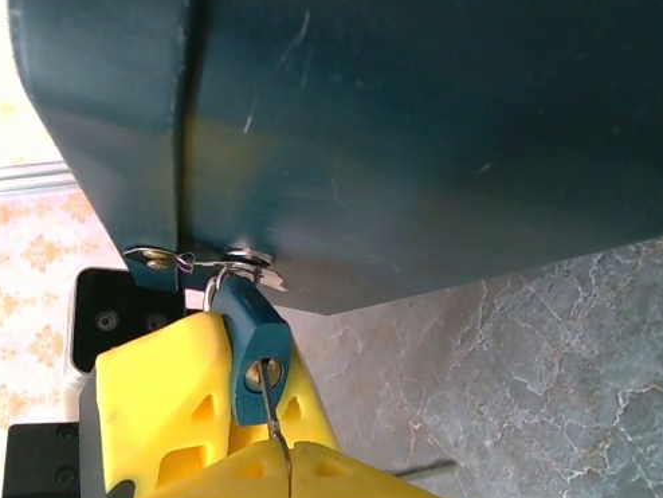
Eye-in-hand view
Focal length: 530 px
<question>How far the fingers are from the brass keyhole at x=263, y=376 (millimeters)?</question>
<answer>21mm.</answer>
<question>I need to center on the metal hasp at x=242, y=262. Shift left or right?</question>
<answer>Left.</answer>
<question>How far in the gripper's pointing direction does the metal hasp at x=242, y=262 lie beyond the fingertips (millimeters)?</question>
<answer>41mm.</answer>
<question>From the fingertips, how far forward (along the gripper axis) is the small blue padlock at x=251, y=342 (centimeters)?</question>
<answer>2.0cm.</answer>
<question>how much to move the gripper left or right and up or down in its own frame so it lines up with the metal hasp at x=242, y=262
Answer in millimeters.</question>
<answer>Left: 12mm, then up: 21mm.</answer>
